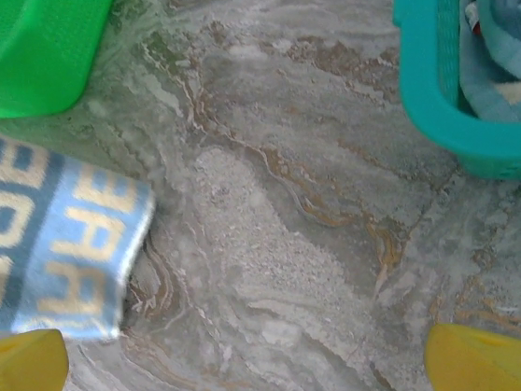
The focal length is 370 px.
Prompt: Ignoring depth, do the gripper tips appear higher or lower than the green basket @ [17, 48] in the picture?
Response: lower

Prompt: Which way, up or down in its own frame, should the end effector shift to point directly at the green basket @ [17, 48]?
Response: up

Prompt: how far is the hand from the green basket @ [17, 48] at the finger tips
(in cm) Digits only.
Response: 29.3

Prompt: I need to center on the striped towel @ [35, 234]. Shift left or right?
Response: left

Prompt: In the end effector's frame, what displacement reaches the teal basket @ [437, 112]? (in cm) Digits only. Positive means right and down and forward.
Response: +7.0, -4.7, +6.4

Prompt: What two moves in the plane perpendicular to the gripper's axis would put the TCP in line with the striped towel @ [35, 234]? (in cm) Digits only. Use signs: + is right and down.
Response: -13.2, +4.3

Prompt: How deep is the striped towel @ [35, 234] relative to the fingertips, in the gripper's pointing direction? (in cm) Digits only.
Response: 13.3

